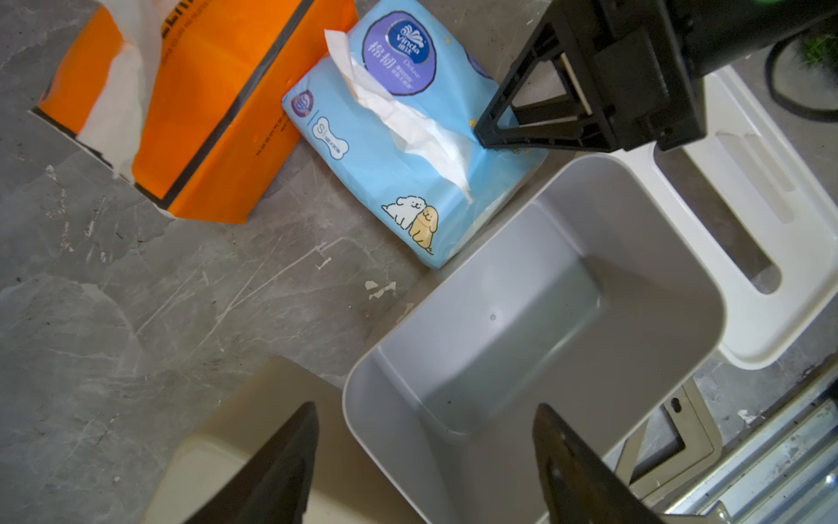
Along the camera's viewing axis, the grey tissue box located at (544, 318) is 9.3 inches out.
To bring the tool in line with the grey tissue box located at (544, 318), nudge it right.
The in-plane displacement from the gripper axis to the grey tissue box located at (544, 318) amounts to 3.9 inches to the right and 2.4 inches down.
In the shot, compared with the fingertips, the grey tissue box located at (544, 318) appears higher.
